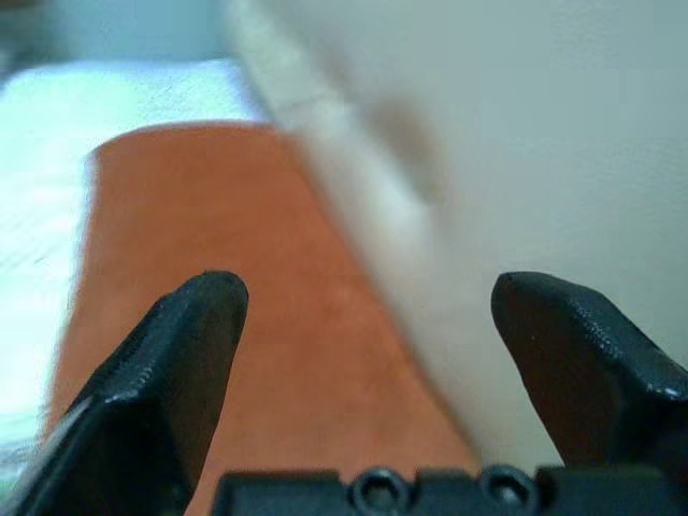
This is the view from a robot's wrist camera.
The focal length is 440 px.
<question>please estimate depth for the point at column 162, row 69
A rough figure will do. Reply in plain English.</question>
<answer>80 cm from the camera.</answer>
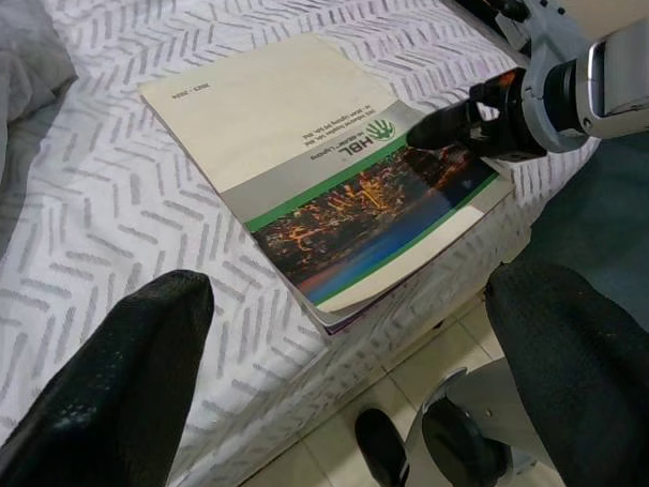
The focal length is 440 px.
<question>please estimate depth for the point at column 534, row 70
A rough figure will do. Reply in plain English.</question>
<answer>27 cm from the camera.</answer>
